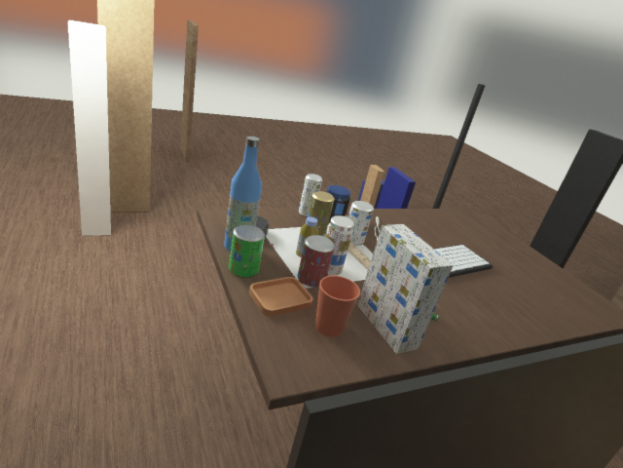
Operator: whats closer to the camera the jar seen at column 340, row 241 or the cup seen at column 335, row 308
Use a full sentence.
Robot: Of the jar seen at column 340, row 241 and the cup seen at column 335, row 308, the shallower in depth is the cup.
Operator: Depth of the box seen at column 403, row 287 from the viewer? Use a full sentence.
Robot: In camera coordinates, the box seen at column 403, row 287 has a depth of 34.6 inches.
Operator: Depth-wise, which is further back, the spot at column 304, row 190 or the bottle seen at column 244, row 192? Use a full sentence.
Robot: Of the spot at column 304, row 190 and the bottle seen at column 244, row 192, the one sitting further away is the spot at column 304, row 190.
Operator: Checking: how far is the spot at column 272, row 309 from the bottle seen at column 244, row 192? Use a full sentence.
Robot: From the spot at column 272, row 309 to the bottle seen at column 244, row 192 it is 11.8 inches.
Operator: How far off is the spot at column 301, row 294 from whoever took this picture? Use a full sentence.
Robot: The image puts the spot at column 301, row 294 at a depth of 40.2 inches.
Operator: Where along the depth axis is the spot at column 321, row 226, counting from the camera? Use a full sentence.
Robot: The spot at column 321, row 226 lies at roughly 50.3 inches from the camera.
Operator: How far is the spot at column 458, row 250 from where the picture was taken? Use a full sentence.
Robot: Looking through the camera, the spot at column 458, row 250 is about 53.8 inches away.
Operator: Could you estimate how far the spot at column 272, row 309 is from the camera? Use a full sentence.
Robot: In camera coordinates, the spot at column 272, row 309 has a depth of 36.7 inches.
